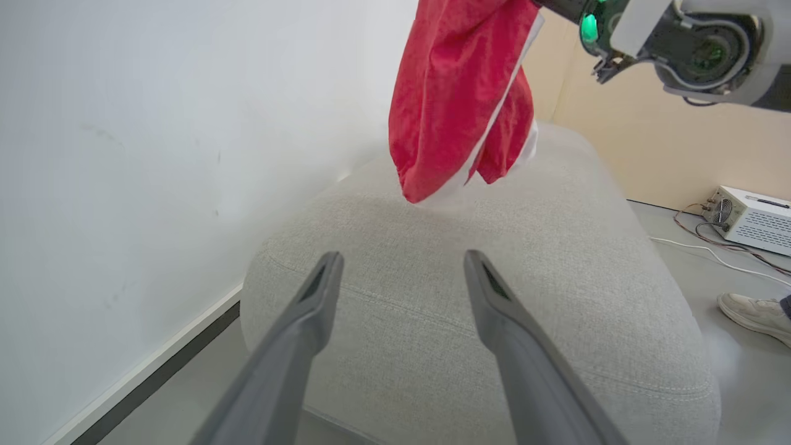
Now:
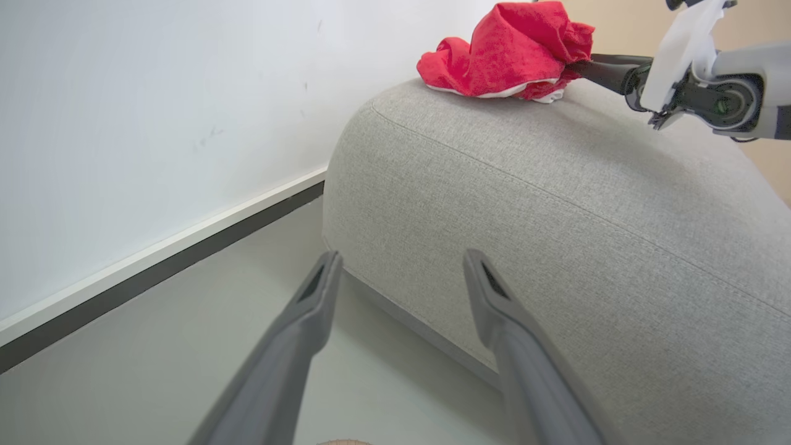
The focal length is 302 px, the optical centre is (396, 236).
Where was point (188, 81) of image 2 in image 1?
[86, 253]
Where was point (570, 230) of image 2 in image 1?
[449, 347]
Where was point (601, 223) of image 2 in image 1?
[473, 335]
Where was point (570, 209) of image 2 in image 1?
[445, 327]
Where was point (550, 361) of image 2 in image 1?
on the gripper
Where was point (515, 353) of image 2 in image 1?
on the gripper
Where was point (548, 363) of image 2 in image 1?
on the gripper
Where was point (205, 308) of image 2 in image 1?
out of view
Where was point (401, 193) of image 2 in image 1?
hidden
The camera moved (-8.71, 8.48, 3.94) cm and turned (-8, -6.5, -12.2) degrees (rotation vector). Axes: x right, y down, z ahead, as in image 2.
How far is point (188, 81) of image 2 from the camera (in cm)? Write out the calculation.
Same point in image 1: (86, 253)
Lens distortion: too large to triangulate
Depth by eye ≈ 37.5 cm
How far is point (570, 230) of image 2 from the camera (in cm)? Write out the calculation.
Same point in image 1: (449, 347)
Lens distortion: small
With the camera's turn undone = (449, 347) rotated by (8, 6.5, 12.2) degrees = (462, 315)
Shift in x = 462 - 570 = -108 px
Pixels from centre = 462 - 396 = 66 px
Depth = (focal length × move right - pixels from centre × move ahead) / shift = (302 × (-8.71) - 66 × 3.94) / (-108) = (-2630.42 - 260.04) / (-108) = -2890.46 / (-108) = 26.8 cm
